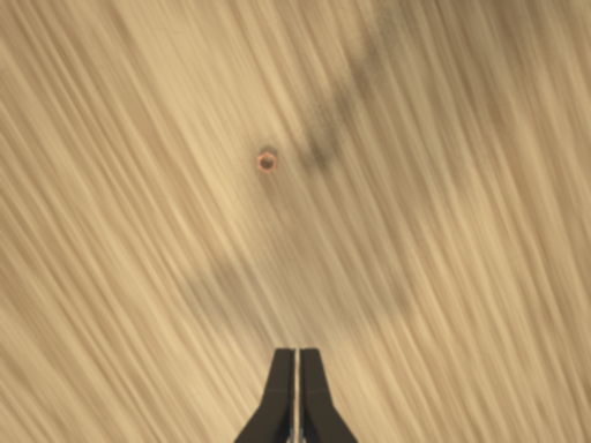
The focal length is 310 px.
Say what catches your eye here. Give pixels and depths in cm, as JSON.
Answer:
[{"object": "nut", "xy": [260, 162], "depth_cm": 16.1}]

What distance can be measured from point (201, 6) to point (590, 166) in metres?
0.219

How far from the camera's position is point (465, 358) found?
186 mm

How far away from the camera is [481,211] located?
171mm

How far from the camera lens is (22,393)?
7.56 inches

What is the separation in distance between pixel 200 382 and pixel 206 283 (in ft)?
0.212

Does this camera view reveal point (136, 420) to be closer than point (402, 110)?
No

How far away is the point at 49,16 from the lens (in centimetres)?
15.4

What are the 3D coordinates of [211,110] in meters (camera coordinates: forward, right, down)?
(0.162, -0.044, -0.058)

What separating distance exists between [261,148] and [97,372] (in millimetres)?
168

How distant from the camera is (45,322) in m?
0.183

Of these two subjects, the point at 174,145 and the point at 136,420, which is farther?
the point at 136,420

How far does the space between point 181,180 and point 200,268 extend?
0.165ft

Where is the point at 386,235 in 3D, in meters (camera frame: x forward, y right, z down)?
(0.173, 0.051, 0.008)

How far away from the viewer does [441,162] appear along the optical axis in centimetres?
16.6

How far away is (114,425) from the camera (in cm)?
19.6

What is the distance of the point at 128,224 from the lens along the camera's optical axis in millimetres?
173
